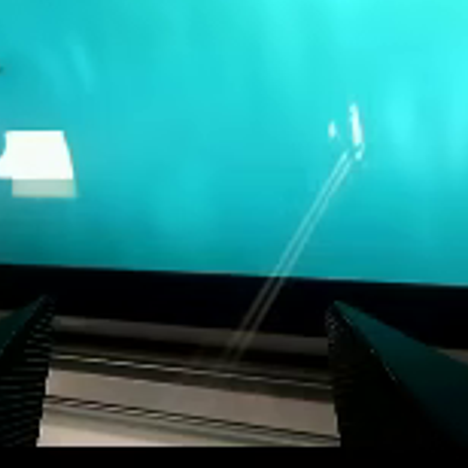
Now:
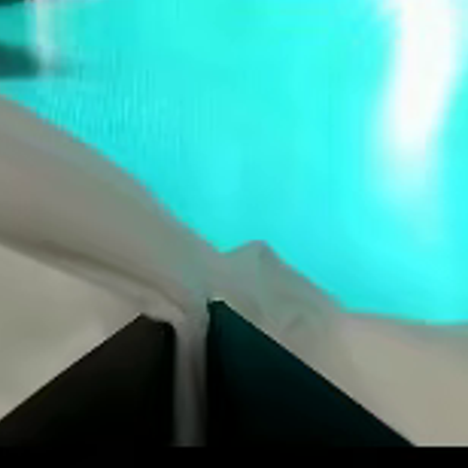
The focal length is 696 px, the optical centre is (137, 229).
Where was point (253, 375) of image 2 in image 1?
on the gripper
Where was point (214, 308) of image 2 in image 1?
on the gripper
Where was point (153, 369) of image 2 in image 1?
on the gripper
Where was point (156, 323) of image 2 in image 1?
on the gripper
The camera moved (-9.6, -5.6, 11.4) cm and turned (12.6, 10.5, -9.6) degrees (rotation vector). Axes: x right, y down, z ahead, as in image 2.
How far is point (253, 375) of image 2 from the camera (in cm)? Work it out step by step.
Match in image 1: it moves with the camera, so can't triangulate
Estimated depth ≈ 11.9 cm
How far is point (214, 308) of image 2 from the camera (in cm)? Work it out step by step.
Match in image 1: it moves with the camera, so can't triangulate
Estimated depth ≈ 15.8 cm
